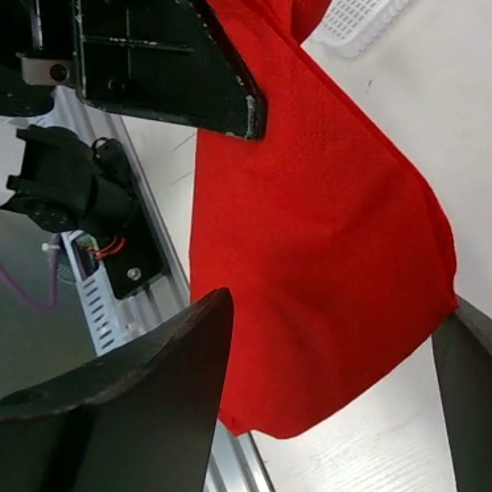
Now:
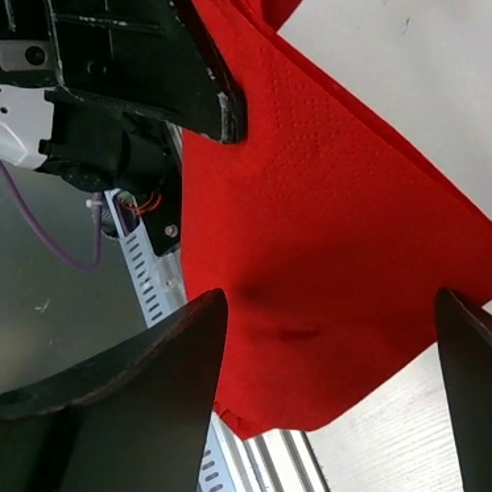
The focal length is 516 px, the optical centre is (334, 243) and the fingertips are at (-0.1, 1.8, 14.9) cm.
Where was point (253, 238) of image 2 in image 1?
[263, 229]
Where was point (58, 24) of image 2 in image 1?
[87, 44]
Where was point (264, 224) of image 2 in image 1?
[274, 215]
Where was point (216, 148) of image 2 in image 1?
[237, 145]
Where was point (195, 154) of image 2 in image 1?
[211, 156]
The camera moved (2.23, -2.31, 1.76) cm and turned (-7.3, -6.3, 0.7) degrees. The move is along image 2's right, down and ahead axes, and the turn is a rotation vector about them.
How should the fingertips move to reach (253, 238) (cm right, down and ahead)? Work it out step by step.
In image 1: (263, 229)
Lens distortion: small
With the camera's turn undone = (263, 229) rotated by (7.3, 6.3, -0.7) degrees = (319, 164)
Parallax in y = 164 - 238 = -74 px
Pixels from centre = 164 - 243 = -79 px
Depth = (focal length * move down - pixels from centre * move ahead) / parallax = (516 * (-2.31) - (-79) * 1.76) / (-74) = (-1191.96 - (-139.04)) / (-74) = -1052.92 / (-74) = 14.2 cm
Right of the camera = (x - centre x) * depth / focal length = (253 - 334) * 14.2 / 516 = -2.2 cm
Down from the camera = (y - centre y) * depth / focal length = (238 - 243) * 14.2 / 516 = -0.1 cm
From the fingertips = (right, down, depth) - fingertips = (-2.2, -0.1, 14.2) - (-0.1, 1.8, 14.9) = (-2.1, -1.9, -0.7) cm
Between the fingers? maybe
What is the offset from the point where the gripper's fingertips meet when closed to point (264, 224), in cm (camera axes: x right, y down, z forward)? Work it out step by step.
In image 1: (274, 215)
Lens distortion: small
With the camera's turn undone = (274, 215) rotated by (7.3, 6.3, -0.7) degrees = (330, 149)
Parallax in y = 149 - 224 = -75 px
Pixels from centre = 149 - 243 = -94 px
Depth = (focal length * move down - pixels from centre * move ahead) / parallax = (516 * (-2.31) - (-94) * 1.76) / (-75) = (-1191.96 - (-165.44)) / (-75) = -1026.52 / (-75) = 13.7 cm
Right of the camera = (x - centre x) * depth / focal length = (264 - 334) * 13.7 / 516 = -1.9 cm
Down from the camera = (y - centre y) * depth / focal length = (224 - 243) * 13.7 / 516 = -0.5 cm
From the fingertips = (right, down, depth) - fingertips = (-1.9, -0.5, 13.7) - (-0.1, 1.8, 14.9) = (-1.8, -2.3, -1.2) cm
Between the fingers? no
